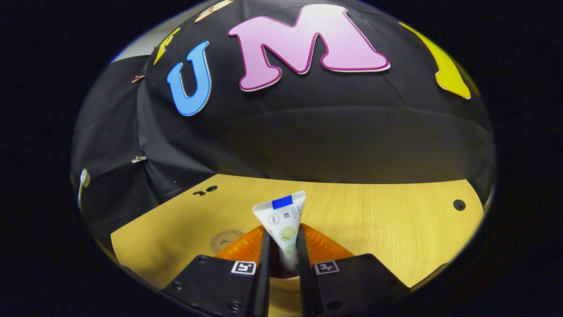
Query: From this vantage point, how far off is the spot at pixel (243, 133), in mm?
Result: 426 mm
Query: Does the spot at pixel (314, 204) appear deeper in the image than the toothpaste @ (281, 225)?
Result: yep
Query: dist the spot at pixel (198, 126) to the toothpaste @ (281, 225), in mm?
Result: 552 mm
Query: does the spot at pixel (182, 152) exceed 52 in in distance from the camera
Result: nope
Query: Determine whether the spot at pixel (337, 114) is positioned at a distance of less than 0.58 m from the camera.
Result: yep
